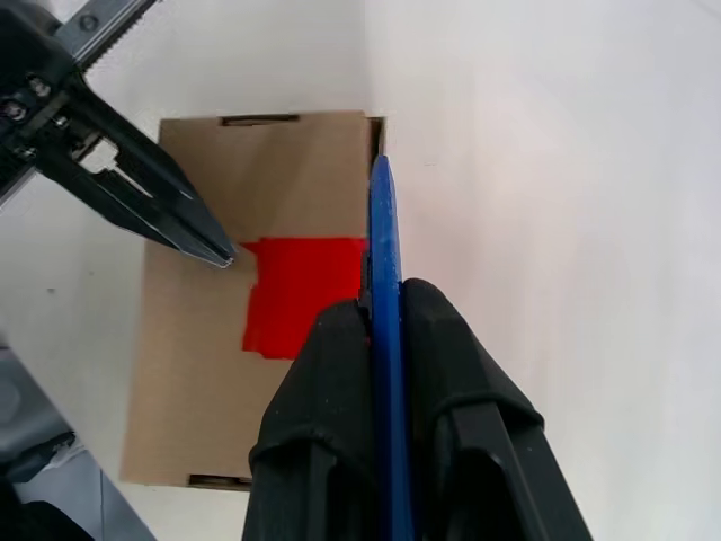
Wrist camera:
1. How far does the point at (225, 327) sit from the point at (18, 335)?
Options: 170 millimetres | 93 millimetres
170 millimetres
2. How far does the point at (85, 386) sit from the point at (61, 49)?
Options: 185 millimetres | 298 millimetres
185 millimetres
3. How far does the point at (263, 367) sit from the point at (517, 237)?
Options: 73 millimetres | 17 millimetres | 35 millimetres | 150 millimetres
150 millimetres
4. Need the farther of the point at (254, 149) and the point at (85, 386) from the camera.
Options: the point at (254, 149) | the point at (85, 386)
the point at (85, 386)
5. Work out how far the point at (225, 327) is from the camera's viewpoint.
Options: 163 millimetres | 81 millimetres | 40 millimetres
163 millimetres
6. Compute the depth of the point at (18, 335) in camera coordinates.
Options: 138 millimetres | 250 millimetres
250 millimetres
7. i need the depth for the point at (263, 367)
Options: 253 millimetres | 99 millimetres | 158 millimetres | 405 millimetres
158 millimetres
8. What depth would a depth sensor at the camera report for the point at (517, 237)?
Options: 109 millimetres | 1059 millimetres | 233 millimetres | 497 millimetres
233 millimetres
